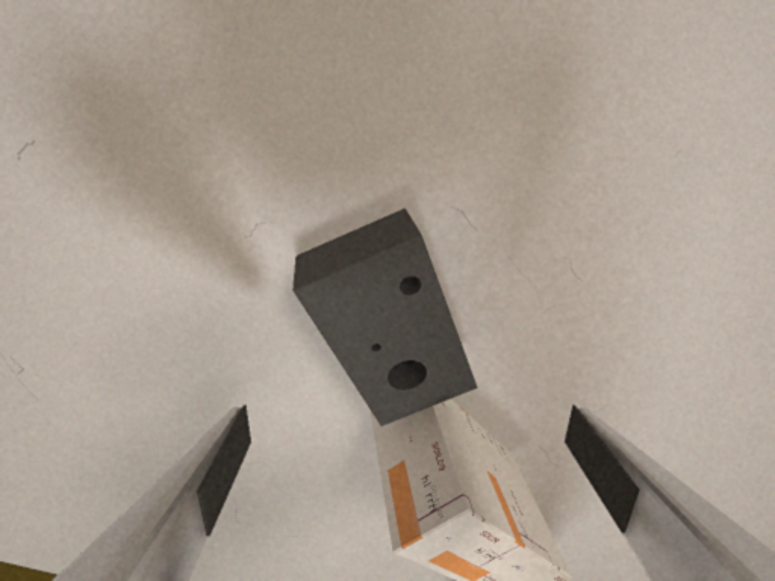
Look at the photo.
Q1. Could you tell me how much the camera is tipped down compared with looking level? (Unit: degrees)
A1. around 57 degrees

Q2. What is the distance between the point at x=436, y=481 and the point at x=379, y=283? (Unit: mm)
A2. around 89 mm

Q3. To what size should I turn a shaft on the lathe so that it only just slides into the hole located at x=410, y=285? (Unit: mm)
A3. around 9 mm

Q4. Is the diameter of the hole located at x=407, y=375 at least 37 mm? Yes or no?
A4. no

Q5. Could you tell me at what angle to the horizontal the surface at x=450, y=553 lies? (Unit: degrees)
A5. around 0 degrees

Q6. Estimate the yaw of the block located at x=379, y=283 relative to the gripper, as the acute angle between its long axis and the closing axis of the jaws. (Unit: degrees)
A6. around 68 degrees

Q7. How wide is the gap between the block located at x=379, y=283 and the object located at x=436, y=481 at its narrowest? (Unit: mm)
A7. around 4 mm

